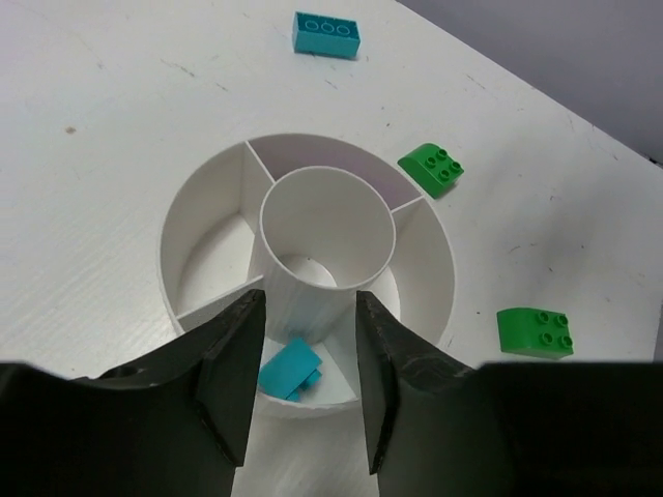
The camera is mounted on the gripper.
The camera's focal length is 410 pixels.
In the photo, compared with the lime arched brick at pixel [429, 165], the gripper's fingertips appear lower.
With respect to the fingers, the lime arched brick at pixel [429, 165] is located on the right.
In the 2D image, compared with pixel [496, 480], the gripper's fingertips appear higher.
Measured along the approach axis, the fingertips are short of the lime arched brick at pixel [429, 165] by 19.5 centimetres.
